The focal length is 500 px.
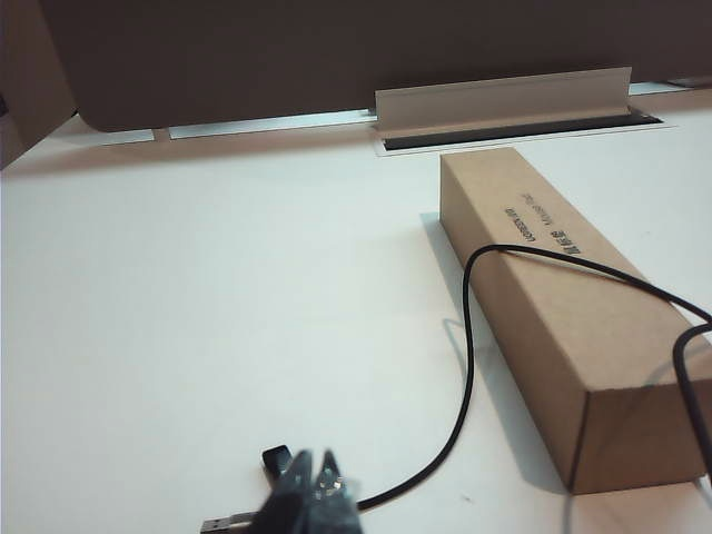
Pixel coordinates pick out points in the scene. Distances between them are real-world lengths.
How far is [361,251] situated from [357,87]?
15.05 inches

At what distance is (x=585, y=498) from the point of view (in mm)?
237

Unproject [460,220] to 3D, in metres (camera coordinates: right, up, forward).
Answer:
(0.075, 0.038, 0.403)

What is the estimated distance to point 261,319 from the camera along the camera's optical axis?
1.217ft

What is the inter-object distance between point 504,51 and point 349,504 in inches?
26.76

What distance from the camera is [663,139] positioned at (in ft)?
2.054

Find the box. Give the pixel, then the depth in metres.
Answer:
(557,300), 0.258 metres

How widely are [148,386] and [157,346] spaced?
39 mm

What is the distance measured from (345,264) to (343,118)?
1.378ft

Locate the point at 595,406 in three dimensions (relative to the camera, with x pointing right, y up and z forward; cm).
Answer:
(9.5, -5.7, 21.1)

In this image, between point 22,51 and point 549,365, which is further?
point 22,51

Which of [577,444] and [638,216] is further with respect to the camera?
[638,216]

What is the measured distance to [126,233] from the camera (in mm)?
506

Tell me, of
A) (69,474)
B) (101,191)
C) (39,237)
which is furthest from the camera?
(101,191)

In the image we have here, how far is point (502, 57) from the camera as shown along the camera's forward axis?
73.0cm

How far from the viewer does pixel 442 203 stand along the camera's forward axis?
464mm

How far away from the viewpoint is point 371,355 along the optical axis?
33.0 centimetres

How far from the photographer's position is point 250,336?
0.355m
